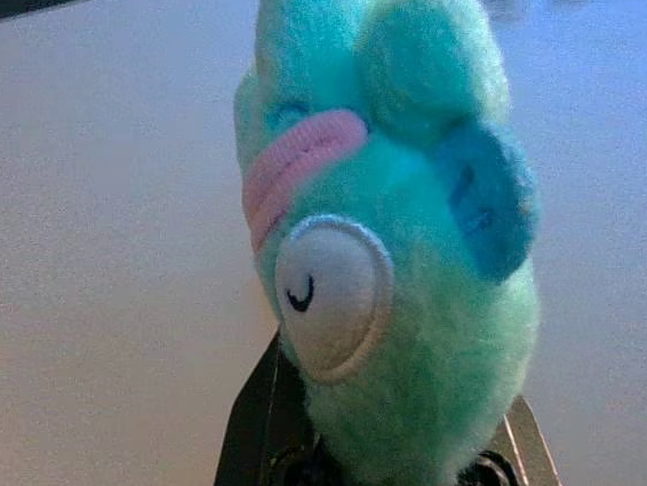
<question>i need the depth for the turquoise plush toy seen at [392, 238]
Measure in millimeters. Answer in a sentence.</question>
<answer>From where the picture was taken, the turquoise plush toy seen at [392, 238] is about 57 millimeters away.</answer>
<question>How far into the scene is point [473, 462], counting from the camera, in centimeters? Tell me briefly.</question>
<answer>The distance from the camera to point [473, 462] is 6.2 centimeters.</answer>
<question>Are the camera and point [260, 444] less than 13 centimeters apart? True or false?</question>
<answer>True.</answer>
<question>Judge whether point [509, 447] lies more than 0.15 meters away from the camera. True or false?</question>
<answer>False.</answer>
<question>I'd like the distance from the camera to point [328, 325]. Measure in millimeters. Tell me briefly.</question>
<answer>Point [328, 325] appears at a camera distance of 59 millimeters.</answer>
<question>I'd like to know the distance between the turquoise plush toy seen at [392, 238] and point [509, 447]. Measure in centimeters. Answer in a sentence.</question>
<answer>The actual distance between the turquoise plush toy seen at [392, 238] and point [509, 447] is close to 3.4 centimeters.</answer>
